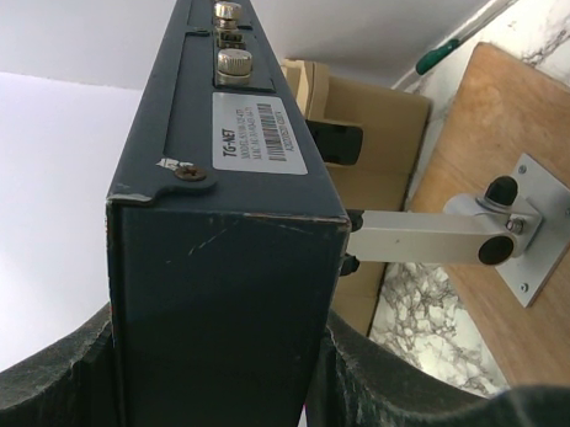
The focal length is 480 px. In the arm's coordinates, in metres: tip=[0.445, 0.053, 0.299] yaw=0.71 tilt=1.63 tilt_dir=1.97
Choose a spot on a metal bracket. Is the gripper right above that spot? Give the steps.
Metal bracket: pixel (563, 208)
Spot straight below the gripper: right of the image
Offset right in the image: about -0.035 m
Offset up in the image: about 0.214 m
Image right, in the arm's axes = (cos(yaw), sin(yaw)) = (cos(0.71), sin(0.71)) = (0.758, 0.652)
Image up, in the arm's axes = (-sin(yaw), cos(yaw)) = (-0.652, 0.758)
Move = offset right * image right + offset up * image up = -0.035 * (0.758, 0.652) + 0.214 * (-0.652, 0.758) = (-0.166, 0.139) m
Goal = tip + move = (0.445, 0.053) + (-0.166, 0.139) = (0.279, 0.192) m
Distance to move = sqrt((-0.166)^2 + 0.139^2) = 0.217 m
Lined up (within 0.02 m)? 0.217 >= 0.02, so no
